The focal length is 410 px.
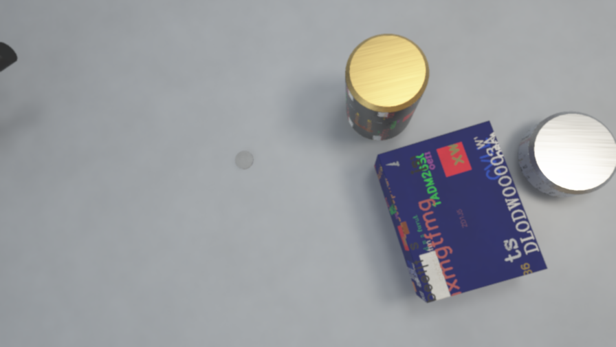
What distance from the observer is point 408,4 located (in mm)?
488

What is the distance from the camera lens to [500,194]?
15.02 inches

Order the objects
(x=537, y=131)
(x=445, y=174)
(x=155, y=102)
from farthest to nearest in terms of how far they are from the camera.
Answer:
(x=155, y=102) > (x=537, y=131) > (x=445, y=174)

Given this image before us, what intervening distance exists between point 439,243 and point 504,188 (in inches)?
3.12

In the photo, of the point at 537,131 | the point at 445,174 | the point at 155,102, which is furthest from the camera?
the point at 155,102

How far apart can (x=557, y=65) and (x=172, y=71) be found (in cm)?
44.6

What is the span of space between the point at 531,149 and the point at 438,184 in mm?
110

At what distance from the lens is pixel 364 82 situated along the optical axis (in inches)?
14.27

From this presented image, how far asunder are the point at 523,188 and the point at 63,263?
52.4 cm

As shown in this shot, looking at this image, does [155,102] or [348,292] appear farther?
[155,102]

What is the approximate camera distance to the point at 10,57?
0.40 metres

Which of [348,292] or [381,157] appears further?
[348,292]

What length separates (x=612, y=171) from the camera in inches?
15.77

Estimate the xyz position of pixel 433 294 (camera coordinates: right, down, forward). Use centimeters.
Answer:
(11.4, 11.0, 37.3)

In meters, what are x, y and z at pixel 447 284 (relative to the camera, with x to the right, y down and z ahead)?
(0.126, 0.101, 0.373)

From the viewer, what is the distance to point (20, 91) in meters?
0.52

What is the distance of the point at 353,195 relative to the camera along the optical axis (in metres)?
0.46

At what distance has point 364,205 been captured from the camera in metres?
0.45

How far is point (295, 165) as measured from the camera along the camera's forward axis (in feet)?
1.54

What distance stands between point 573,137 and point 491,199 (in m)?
0.11

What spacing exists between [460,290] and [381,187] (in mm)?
132

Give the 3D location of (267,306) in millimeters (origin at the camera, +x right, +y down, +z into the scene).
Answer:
(-44, 144, 447)
